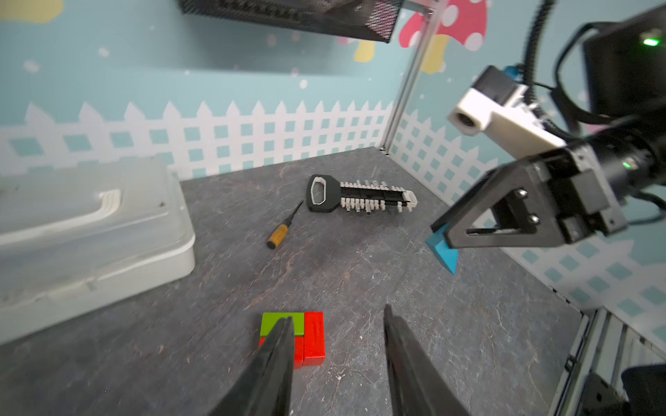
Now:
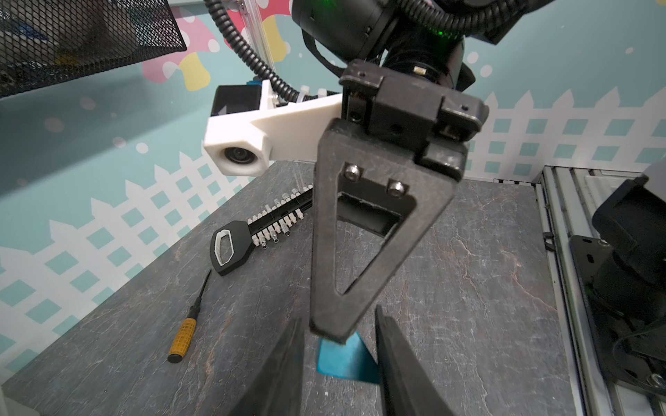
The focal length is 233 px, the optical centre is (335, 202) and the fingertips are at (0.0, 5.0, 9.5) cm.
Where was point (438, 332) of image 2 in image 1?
[452, 358]
